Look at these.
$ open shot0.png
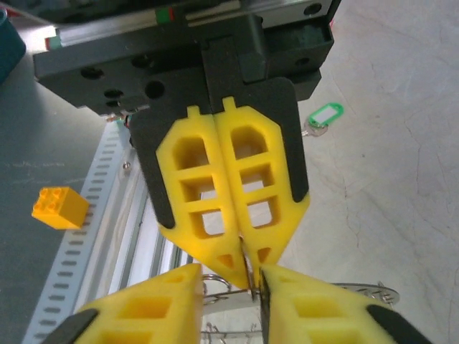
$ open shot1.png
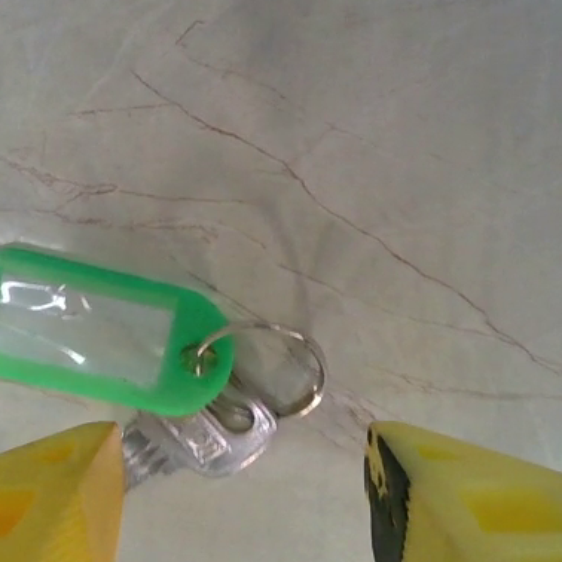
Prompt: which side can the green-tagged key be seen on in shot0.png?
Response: Right

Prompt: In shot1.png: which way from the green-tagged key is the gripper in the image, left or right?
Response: Right

